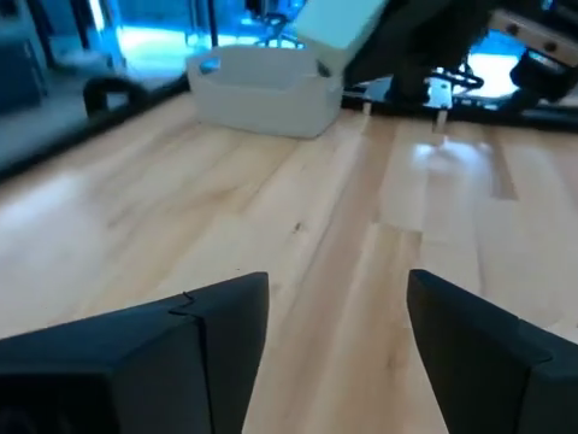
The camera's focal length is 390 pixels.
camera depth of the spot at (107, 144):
18.9 inches
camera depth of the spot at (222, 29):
171.3 inches
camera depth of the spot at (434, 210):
14.1 inches
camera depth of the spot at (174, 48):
168.5 inches
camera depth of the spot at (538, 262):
11.7 inches
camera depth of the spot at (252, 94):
19.0 inches
